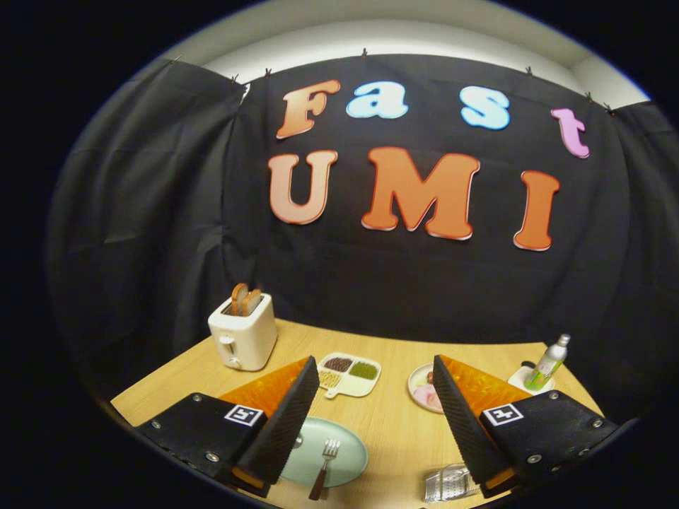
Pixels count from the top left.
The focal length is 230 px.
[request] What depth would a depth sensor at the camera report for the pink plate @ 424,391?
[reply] 41.3 cm.
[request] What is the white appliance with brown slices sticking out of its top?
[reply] A toaster
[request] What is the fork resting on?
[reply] The fork is resting on a pale green plate.
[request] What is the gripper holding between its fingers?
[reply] The gripper isn't holding anything; its fingers are open and empty.
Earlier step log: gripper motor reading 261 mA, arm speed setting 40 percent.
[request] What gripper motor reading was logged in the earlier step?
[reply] 261 mA
